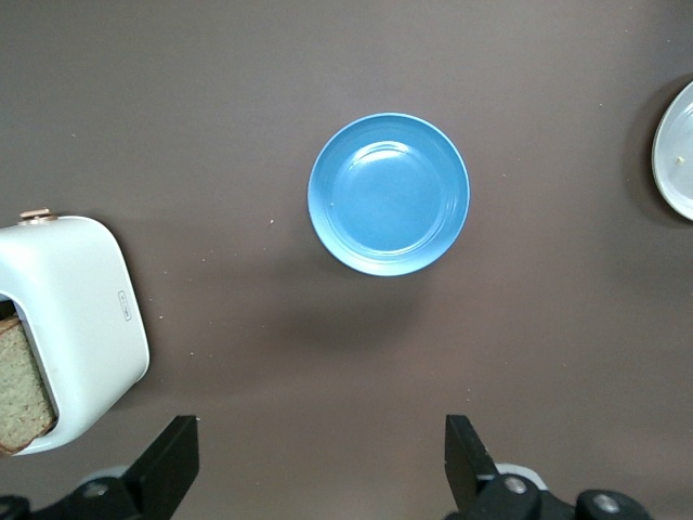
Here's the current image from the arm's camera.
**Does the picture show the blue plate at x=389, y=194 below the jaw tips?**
Nope

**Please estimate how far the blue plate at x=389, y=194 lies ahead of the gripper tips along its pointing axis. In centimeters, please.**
37.9 cm

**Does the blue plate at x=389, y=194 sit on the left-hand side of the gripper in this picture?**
Nope

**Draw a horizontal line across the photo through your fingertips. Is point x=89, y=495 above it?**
Nope

